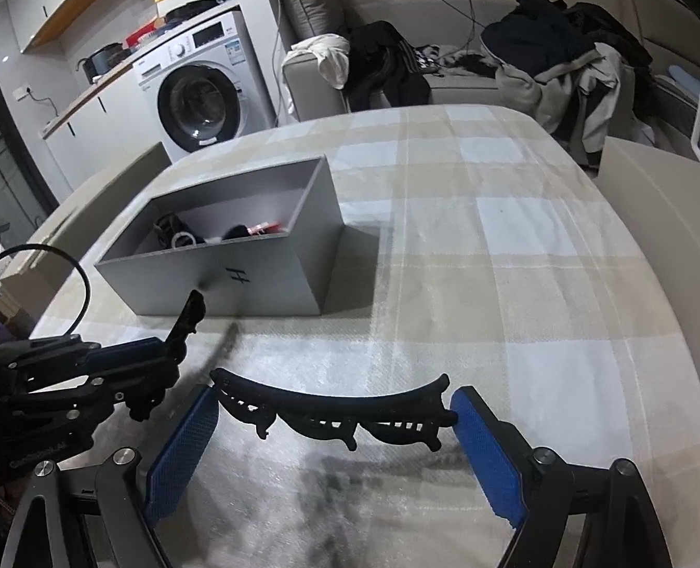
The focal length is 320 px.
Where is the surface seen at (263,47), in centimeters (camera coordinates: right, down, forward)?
(-34.5, -99.8, 103.6)

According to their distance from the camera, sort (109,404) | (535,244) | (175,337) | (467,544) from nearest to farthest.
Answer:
1. (467,544)
2. (109,404)
3. (175,337)
4. (535,244)

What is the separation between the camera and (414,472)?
0.408 feet

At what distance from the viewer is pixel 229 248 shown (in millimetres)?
169

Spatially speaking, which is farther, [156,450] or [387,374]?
[387,374]

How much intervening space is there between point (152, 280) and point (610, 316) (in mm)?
313

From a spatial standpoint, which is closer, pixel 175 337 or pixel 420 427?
pixel 420 427

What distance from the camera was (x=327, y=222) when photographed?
0.721 ft

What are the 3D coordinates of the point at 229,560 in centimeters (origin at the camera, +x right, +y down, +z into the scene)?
(-5.6, 13.1, 10.1)

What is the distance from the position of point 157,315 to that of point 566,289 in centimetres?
31.1

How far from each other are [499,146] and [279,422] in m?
0.36

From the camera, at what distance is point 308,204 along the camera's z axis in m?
0.19

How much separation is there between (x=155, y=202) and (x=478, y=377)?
309mm

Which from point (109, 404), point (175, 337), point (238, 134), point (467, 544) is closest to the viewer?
point (467, 544)

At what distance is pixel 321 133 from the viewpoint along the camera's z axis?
452 millimetres

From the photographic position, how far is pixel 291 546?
106 millimetres

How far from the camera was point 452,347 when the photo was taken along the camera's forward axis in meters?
0.17

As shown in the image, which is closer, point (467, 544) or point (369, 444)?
point (467, 544)

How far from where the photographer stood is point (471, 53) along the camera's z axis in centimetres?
99.0

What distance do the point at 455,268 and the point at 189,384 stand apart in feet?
0.63

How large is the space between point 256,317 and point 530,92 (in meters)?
1.11

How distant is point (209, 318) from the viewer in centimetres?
22.0

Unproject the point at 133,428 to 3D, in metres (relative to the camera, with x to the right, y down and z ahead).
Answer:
(-0.144, 0.095, 0.161)
